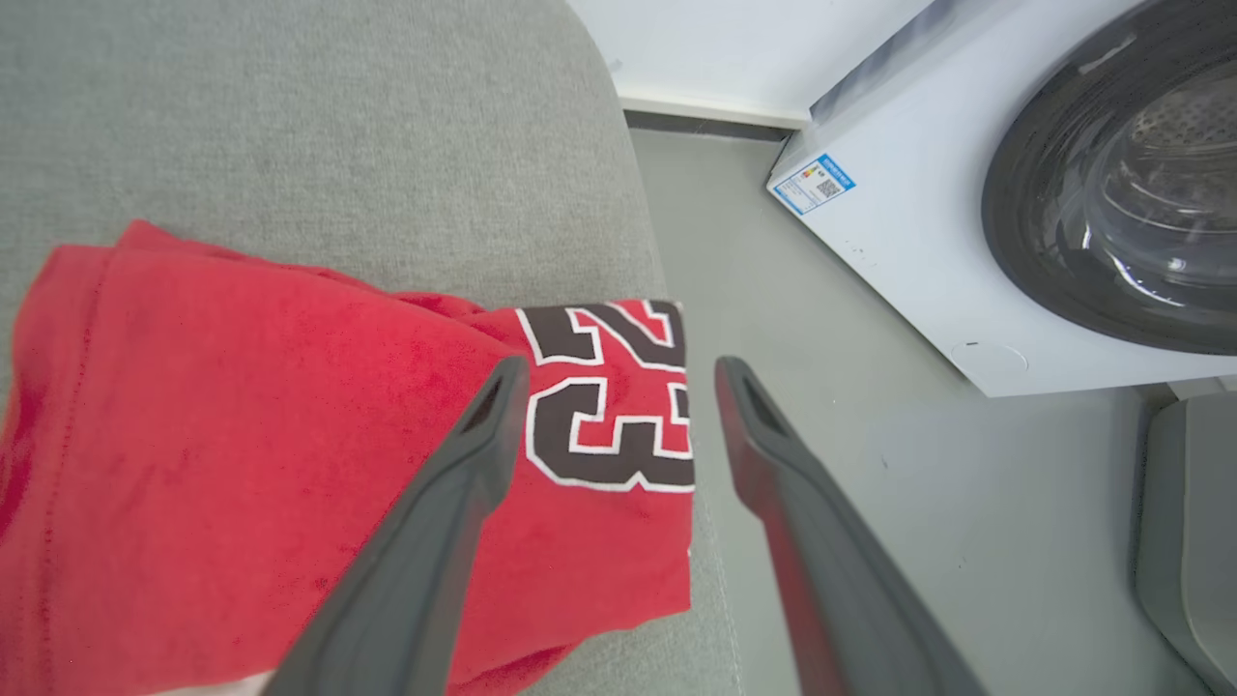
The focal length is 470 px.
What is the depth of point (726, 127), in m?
0.755
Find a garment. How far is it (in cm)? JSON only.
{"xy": [242, 405], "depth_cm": 13.1}
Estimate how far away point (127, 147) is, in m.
0.157
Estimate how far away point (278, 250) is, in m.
0.171
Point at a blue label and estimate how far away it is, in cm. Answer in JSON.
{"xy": [815, 183], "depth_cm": 72.8}
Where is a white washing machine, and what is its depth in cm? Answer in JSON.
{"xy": [918, 251], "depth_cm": 73.2}
